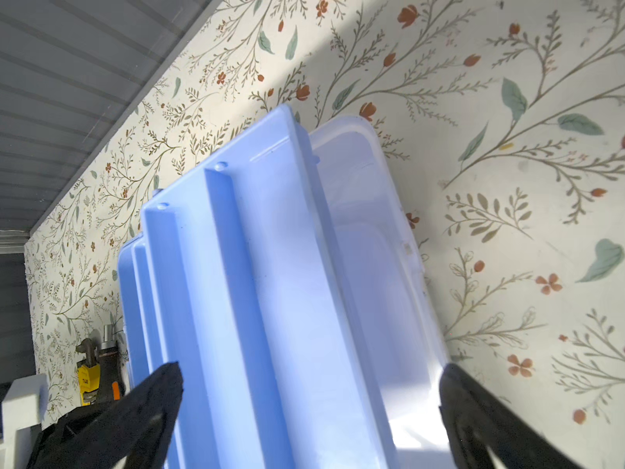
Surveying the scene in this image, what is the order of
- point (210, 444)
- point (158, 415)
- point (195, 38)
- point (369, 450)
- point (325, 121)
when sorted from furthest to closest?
point (195, 38), point (325, 121), point (210, 444), point (369, 450), point (158, 415)

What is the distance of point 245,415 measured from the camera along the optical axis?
15.0 centimetres

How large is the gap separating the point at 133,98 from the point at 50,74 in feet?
0.344

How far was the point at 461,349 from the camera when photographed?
0.195 meters

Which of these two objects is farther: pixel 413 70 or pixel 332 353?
pixel 413 70

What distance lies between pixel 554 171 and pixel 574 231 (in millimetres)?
37

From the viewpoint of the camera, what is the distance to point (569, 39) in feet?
0.536

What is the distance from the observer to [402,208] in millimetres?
214

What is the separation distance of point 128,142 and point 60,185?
0.343 m

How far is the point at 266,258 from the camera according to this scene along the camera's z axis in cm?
14.7

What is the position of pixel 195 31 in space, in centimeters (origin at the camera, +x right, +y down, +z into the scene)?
(-16.5, -26.8, 36.3)

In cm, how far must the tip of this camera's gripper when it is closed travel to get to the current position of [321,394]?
4.1

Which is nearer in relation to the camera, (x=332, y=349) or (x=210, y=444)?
(x=332, y=349)

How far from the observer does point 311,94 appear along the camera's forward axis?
0.256 m

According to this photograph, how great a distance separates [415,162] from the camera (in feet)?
0.687

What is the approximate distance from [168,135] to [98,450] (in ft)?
1.298

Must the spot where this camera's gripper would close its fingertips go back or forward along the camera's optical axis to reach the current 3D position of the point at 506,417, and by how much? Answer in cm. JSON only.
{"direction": "back", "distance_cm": 2.8}

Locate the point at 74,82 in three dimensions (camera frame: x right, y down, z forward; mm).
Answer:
(-370, -222, 399)

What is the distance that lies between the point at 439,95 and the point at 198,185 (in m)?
0.186

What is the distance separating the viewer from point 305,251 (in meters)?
0.133

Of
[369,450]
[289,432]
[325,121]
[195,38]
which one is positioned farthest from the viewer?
[195,38]

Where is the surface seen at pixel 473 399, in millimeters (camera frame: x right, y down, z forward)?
(46, 44, 76)

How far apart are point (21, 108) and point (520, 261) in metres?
0.679

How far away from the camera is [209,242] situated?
166 millimetres

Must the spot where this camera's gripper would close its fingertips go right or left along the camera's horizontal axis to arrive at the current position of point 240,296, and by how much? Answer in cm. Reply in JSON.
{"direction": "left", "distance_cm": 3.9}

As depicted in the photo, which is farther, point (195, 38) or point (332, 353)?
point (195, 38)

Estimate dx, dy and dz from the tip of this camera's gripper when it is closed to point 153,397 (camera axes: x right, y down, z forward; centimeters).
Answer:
(-4.6, -0.2, -1.6)
